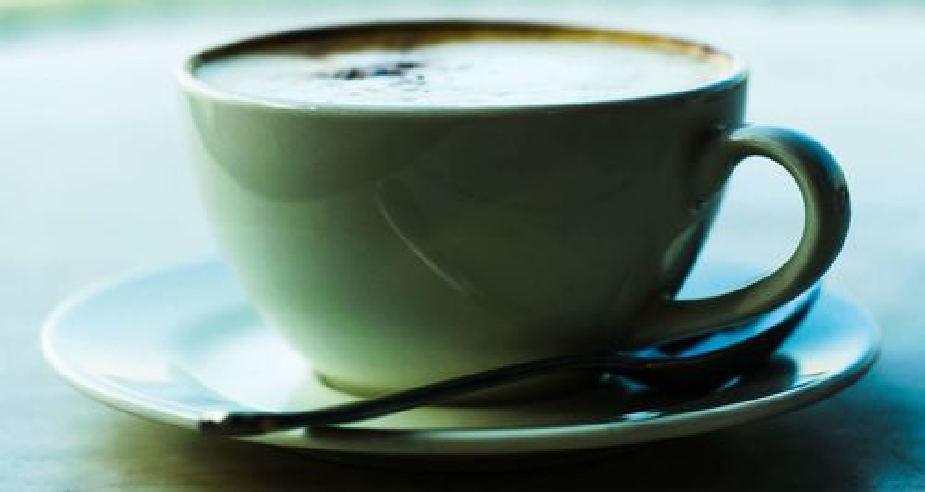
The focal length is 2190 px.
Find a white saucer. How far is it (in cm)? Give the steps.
Position in the image: (250, 365)
Endpoints: (43, 343), (842, 387)
Span in pixels = sqrt((842 - 43)**2 + (387 - 343)**2) = 800 px
Physical span ~ 15.2 cm
Distance from the camera = focal length * physical span / span in pixels = 2190 * 15.2 / 800 = 41.6 cm
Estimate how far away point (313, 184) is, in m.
0.389
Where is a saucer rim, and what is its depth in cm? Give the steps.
Position in the image: (448, 435)
Endpoints: (49, 361), (848, 383)
Span in pixels = sqrt((848 - 49)**2 + (383 - 361)**2) = 799 px
Physical span ~ 13.1 cm
Distance from the camera = focal length * physical span / span in pixels = 2190 * 13.1 / 799 = 35.9 cm
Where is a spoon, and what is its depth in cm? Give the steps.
Position in the image: (626, 365)
Endpoints: (204, 431), (809, 309)
Span in pixels = sqrt((809 - 204)**2 + (431 - 309)**2) = 617 px
Physical span ~ 11.4 cm
Distance from the camera = focal length * physical span / span in pixels = 2190 * 11.4 / 617 = 40.5 cm
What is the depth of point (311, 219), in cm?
39.2
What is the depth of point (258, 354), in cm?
44.5
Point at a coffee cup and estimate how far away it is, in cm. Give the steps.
Position in the image: (485, 193)
Endpoints: (202, 182), (846, 204)
Span in pixels = sqrt((846 - 202)**2 + (204 - 182)**2) = 644 px
Physical span ~ 11.6 cm
Distance from the camera = focal length * physical span / span in pixels = 2190 * 11.6 / 644 = 39.4 cm
